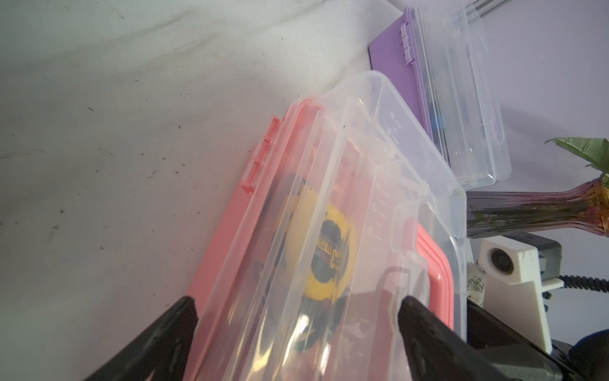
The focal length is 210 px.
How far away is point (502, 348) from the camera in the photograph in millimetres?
174

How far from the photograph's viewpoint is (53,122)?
12.3 centimetres

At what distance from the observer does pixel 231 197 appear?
182mm

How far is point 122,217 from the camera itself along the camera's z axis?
0.137 metres

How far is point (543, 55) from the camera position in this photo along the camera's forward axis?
0.479m

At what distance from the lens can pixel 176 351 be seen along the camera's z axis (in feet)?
0.270

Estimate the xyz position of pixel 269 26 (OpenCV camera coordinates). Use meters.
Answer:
(-0.034, -0.165, 0.233)

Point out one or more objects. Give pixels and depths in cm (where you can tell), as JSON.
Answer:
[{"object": "yellow tape measure", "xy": [326, 260]}, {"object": "purple toolbox", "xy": [392, 63], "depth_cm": 33.3}]

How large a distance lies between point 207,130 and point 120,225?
87 mm

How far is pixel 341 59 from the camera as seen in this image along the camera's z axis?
30.8cm

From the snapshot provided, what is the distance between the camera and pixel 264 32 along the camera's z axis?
22.8 centimetres

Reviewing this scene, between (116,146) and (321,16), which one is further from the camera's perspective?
(321,16)

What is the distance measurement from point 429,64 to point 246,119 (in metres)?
0.277

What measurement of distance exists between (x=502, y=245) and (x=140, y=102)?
311 millimetres

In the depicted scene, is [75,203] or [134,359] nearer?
[134,359]

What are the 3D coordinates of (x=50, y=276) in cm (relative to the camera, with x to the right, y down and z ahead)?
(-13.6, 4.5, 11.6)

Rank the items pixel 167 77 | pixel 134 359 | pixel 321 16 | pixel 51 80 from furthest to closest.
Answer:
pixel 321 16 → pixel 167 77 → pixel 51 80 → pixel 134 359

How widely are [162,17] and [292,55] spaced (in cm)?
13.0
